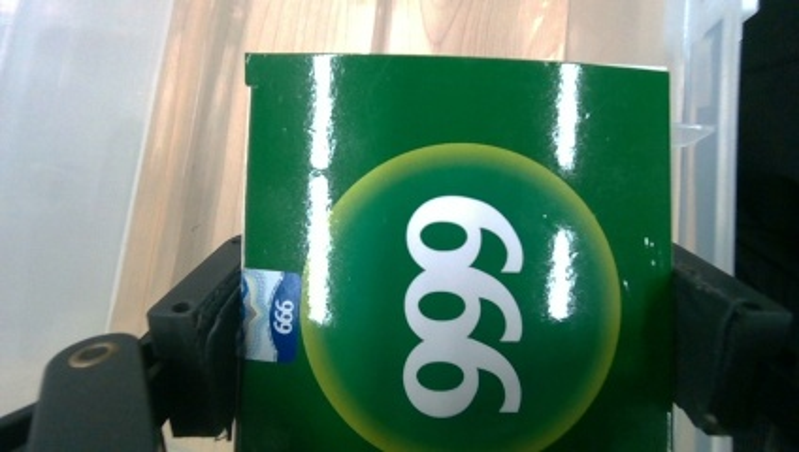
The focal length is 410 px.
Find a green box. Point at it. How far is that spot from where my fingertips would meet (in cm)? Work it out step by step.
Where the fingertips would meet: at (434, 253), depth ≈ 11.4 cm
Green box: at (458, 238), depth ≈ 7.2 cm
Forward = object depth − fingertip depth = 7.2 − 11.4 = -4.2 cm
Right of the fingertips ≈ 0.1 cm
Down from the fingertips ≈ -0.5 cm
Straight-line distance = √(forward² + right² + down²) = √((-4.2)² + 0.1² + (-0.5)²) = 4.2 cm
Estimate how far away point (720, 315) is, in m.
0.064
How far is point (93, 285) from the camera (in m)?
0.198
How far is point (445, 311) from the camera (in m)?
0.072
